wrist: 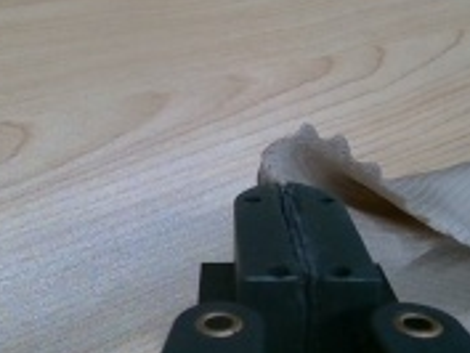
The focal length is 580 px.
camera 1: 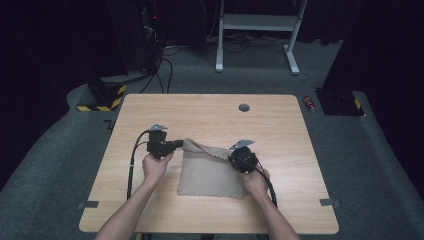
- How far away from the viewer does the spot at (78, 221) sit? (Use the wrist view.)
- Around 6.6in
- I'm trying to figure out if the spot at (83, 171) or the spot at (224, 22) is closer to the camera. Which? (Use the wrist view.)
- The spot at (83, 171)
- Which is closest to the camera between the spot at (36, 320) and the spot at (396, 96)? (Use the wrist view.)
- The spot at (36, 320)
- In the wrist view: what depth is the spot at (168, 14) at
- Around 9.1in
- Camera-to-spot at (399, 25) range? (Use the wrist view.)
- Around 11.4in
